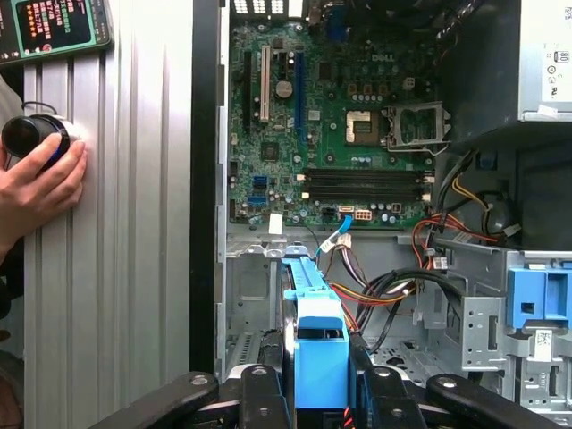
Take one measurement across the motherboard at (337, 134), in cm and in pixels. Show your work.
Physical span ≈ 21.7 cm
Edges: (335, 224), (340, 42)
Span in the image = √((340 − 335)² + (224 − 42)²) = 182 px
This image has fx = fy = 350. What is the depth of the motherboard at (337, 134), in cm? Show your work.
Depth = focal length × physical span / span in the image = 350 × 21.7 / 182 = 41.7 cm
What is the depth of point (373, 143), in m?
0.419
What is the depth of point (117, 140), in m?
0.437
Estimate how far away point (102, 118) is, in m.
0.438
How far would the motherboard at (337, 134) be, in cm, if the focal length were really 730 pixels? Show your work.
Depth = focal length × physical span / span in the image = 730 × 21.7 / 182 = 87.0 cm
